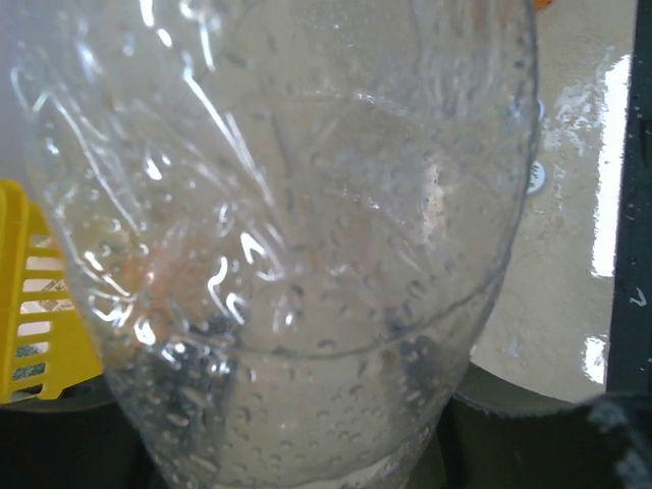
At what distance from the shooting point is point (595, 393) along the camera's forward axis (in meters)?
0.311

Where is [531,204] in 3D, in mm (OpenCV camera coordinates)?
(168, -37, 333)

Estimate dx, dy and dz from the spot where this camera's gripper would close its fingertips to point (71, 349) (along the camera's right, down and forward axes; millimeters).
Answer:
(-194, 55, 157)

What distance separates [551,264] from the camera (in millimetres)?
326

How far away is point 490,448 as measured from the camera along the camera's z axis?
52 mm

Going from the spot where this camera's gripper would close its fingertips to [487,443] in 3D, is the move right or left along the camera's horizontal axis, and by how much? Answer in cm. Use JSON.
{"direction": "right", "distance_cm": 2.9}

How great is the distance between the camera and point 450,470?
0.068 m

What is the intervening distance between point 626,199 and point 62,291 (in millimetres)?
436

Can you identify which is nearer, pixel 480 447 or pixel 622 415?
pixel 622 415

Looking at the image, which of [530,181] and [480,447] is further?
[530,181]

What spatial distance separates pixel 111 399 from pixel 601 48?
0.402 metres

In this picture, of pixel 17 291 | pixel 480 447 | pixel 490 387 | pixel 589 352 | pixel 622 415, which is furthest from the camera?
pixel 589 352

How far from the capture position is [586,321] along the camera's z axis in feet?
1.035

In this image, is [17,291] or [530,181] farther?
[530,181]

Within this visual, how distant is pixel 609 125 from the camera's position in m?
0.313

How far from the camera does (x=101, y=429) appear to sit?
57 mm

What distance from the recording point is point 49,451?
49mm

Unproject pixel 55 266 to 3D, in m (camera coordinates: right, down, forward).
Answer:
(-0.199, 0.013, 0.283)

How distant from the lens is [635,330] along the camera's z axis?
0.303 metres

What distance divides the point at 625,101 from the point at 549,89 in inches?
2.18

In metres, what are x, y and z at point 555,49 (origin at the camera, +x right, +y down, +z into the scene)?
(0.187, -0.166, 0.329)

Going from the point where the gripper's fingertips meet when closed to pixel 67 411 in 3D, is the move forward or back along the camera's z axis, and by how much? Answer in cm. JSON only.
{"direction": "back", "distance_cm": 9.4}

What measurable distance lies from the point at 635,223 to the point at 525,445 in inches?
13.23

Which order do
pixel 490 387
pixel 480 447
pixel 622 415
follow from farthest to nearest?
1. pixel 490 387
2. pixel 480 447
3. pixel 622 415

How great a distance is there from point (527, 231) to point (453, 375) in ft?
0.948

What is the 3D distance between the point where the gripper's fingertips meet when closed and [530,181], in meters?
0.260

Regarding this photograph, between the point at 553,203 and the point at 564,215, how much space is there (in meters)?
0.013
